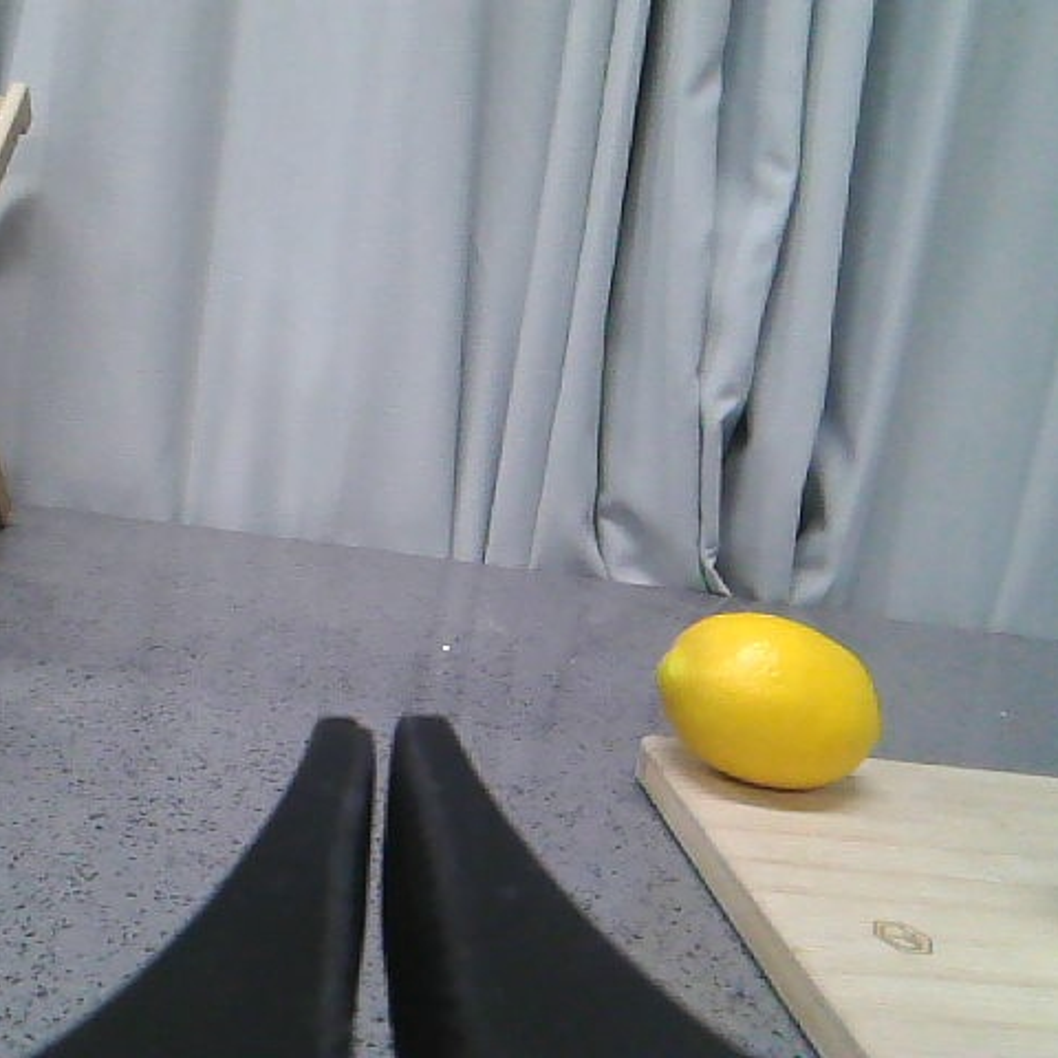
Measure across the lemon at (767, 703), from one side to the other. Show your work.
True span: about 6.2 cm
Edges: (732, 774), (806, 626)
Span in the image = sqrt((806 - 732)^2 + (774 - 626)^2) = 165 px
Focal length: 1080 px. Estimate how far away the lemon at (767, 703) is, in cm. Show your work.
Distance from the camera = focal length * true span / span in the image = 1080 * 6.2 / 165 = 40.6 cm
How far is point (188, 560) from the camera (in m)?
0.686
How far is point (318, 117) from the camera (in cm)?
74.4
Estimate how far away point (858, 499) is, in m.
0.777
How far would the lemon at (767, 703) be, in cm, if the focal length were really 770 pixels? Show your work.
Distance from the camera = focal length * true span / span in the image = 770 * 6.2 / 165 = 28.9 cm
